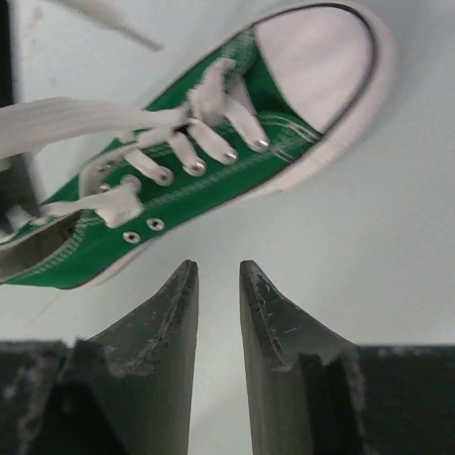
smooth white rubber toe cap pixel: (315, 54)
